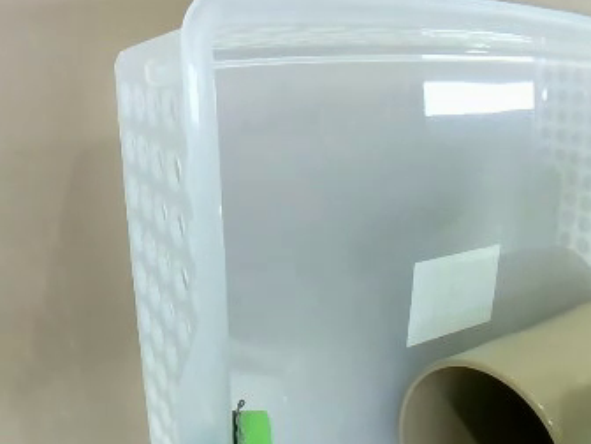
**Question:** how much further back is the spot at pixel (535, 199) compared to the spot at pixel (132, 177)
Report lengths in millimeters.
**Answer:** 105

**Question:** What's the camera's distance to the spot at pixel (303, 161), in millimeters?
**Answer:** 213

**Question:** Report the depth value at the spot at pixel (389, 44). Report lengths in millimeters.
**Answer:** 217

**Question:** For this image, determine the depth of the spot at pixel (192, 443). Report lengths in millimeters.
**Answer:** 117

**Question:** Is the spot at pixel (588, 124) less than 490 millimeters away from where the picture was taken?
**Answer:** Yep.

